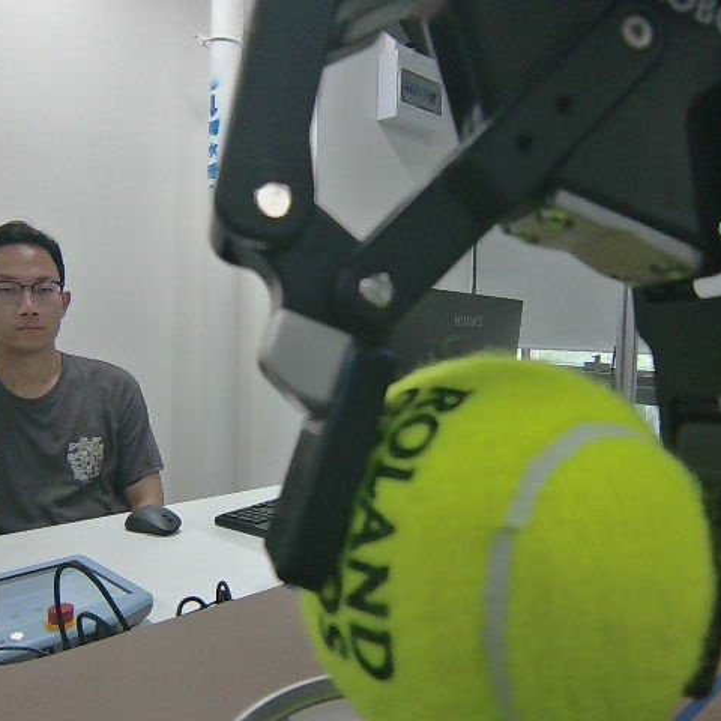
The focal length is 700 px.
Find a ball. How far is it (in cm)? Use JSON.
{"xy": [526, 574], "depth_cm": 9.2}
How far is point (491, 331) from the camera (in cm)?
127.1
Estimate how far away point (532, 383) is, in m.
0.104
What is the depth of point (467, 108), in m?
0.111
